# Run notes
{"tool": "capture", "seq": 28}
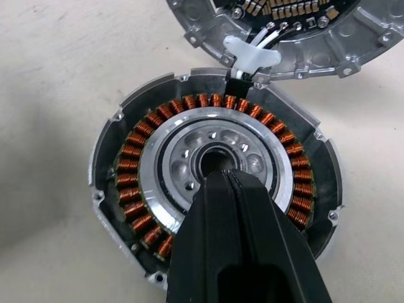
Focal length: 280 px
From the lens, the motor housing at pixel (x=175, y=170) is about 4.4 inches away.
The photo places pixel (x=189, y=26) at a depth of 4.9 inches.
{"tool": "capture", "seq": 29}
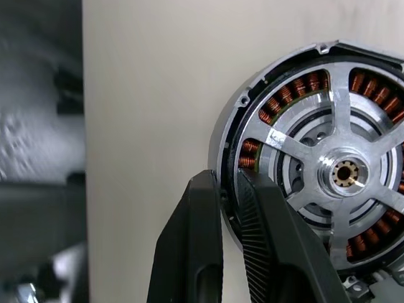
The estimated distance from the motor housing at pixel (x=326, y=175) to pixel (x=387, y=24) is 3.9 inches.
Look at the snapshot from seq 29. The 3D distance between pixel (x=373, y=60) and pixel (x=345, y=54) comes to 0.4 inches.
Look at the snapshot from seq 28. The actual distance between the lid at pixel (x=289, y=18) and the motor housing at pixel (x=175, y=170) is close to 3.0 inches.
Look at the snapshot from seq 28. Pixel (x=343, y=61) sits 4.5 inches from the camera.
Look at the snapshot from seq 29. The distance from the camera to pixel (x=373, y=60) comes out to 4.1 inches.
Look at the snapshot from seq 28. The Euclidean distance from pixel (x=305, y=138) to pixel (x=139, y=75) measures 3.9 inches.
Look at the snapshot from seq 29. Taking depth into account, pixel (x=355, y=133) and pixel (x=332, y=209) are 1.2 inches apart.
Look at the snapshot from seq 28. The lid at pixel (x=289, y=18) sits 4.5 inches from the camera.
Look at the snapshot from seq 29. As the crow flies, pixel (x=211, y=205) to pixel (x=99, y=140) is 3.1 inches.
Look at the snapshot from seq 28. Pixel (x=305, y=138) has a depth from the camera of 5.1 inches.
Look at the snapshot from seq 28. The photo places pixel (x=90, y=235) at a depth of 4.7 inches.
